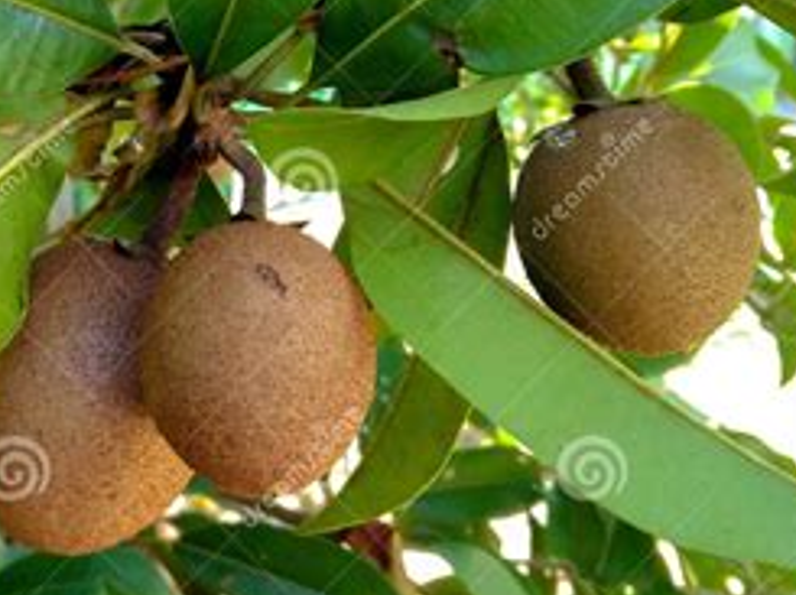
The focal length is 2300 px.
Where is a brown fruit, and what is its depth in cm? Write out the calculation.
Position in the image: (73, 411)
Edge pixels: (60, 554), (86, 242)
Span in pixels = sqrt((86 - 60)^2 + (554 - 242)^2) = 313 px
Real span ≈ 6.8 cm
Distance from the camera = focal length * real span / span in pixels = 2300 * 6.8 / 313 = 50.0 cm
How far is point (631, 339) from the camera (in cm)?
53.4
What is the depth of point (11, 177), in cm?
48.1
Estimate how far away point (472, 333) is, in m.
0.472
